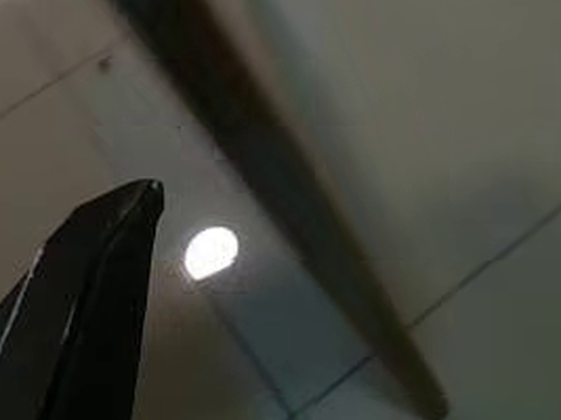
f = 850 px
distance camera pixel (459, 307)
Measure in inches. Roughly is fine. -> 32
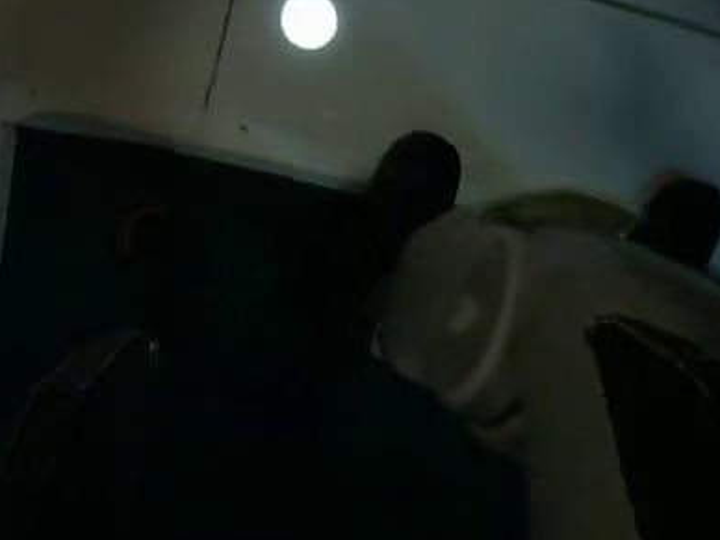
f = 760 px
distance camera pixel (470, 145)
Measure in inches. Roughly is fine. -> 25
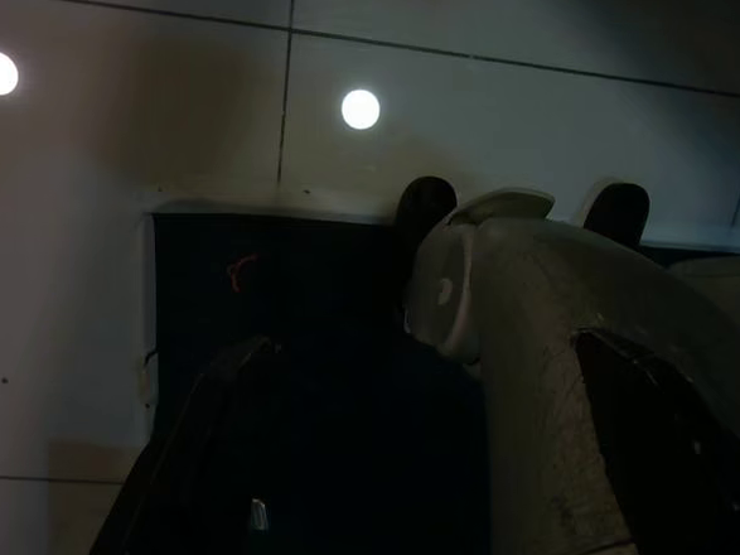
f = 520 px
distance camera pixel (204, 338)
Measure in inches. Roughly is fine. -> 24
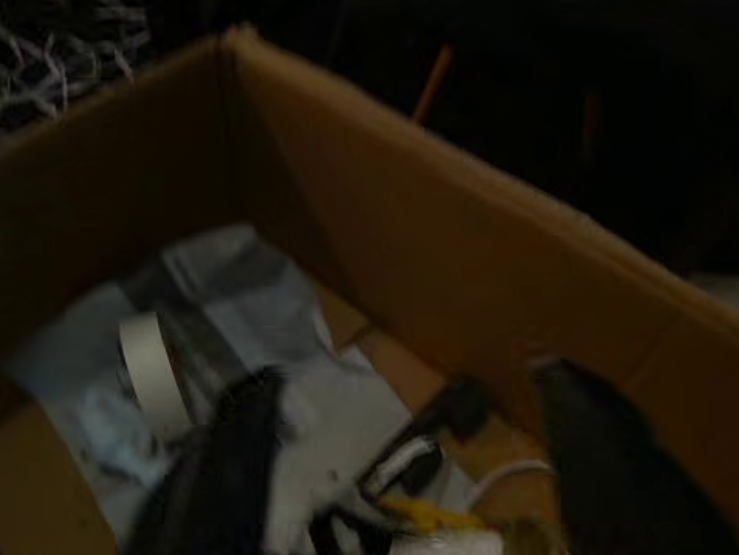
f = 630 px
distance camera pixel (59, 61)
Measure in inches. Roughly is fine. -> 30
